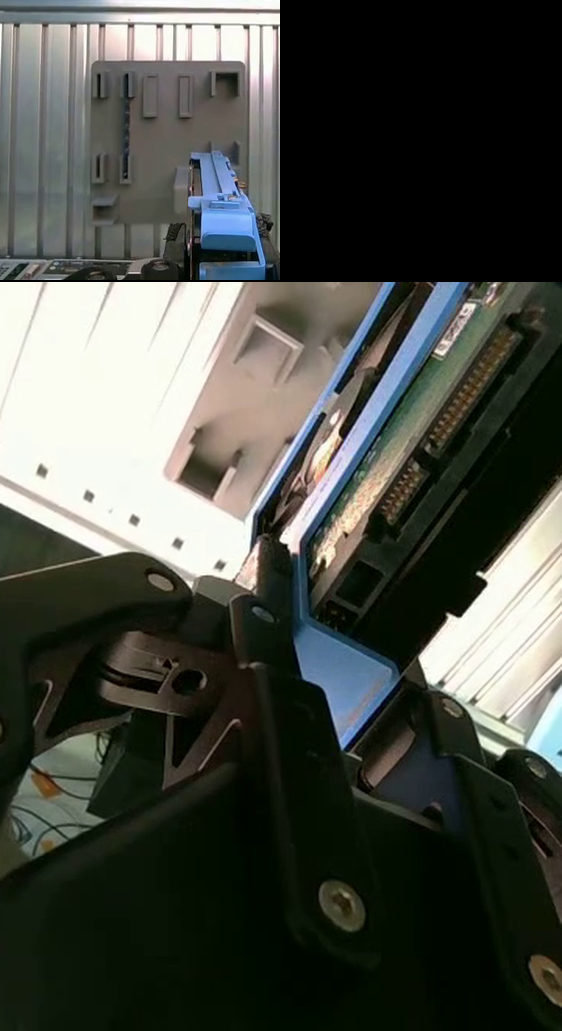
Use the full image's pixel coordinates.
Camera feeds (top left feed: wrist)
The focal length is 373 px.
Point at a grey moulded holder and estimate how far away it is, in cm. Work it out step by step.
Location: (167, 137)
Edge pixels: (90, 143), (247, 143)
Span in pixels = 247 − 90 = 157 px
Actual span ≈ 21.0 cm
Distance = focal length × actual span ÷ span in pixels = 373 × 21.0 ÷ 157 = 49.9 cm
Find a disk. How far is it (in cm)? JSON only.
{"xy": [221, 216], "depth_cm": 13.5}
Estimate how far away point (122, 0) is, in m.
0.508
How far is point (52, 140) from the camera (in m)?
0.502
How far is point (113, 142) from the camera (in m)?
0.493
